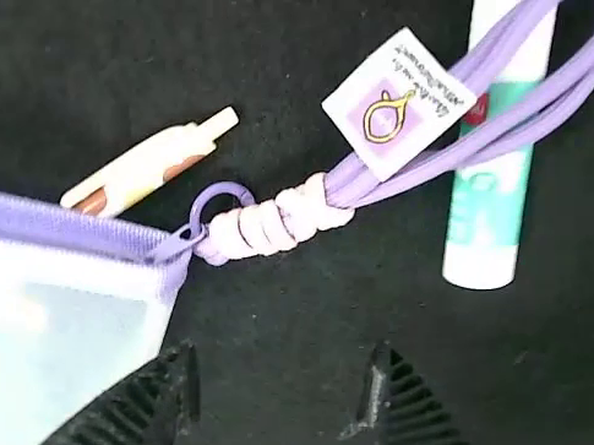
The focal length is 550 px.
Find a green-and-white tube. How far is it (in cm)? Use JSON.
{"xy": [486, 183], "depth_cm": 16.4}
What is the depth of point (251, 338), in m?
0.206
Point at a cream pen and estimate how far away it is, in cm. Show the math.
Position in the image: (150, 158)
Opposite edges: (81, 210), (232, 110)
Size in pixels = sqrt((232 - 81)**2 + (210 - 110)**2) = 181 px
Real size ~ 5.7 cm
Depth = focal length * real size / size in pixels = 550 * 5.7 / 181 = 17.3 cm
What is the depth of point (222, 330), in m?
0.205
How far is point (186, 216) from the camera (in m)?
0.188
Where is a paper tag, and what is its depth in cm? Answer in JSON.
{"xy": [397, 87], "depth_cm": 14.8}
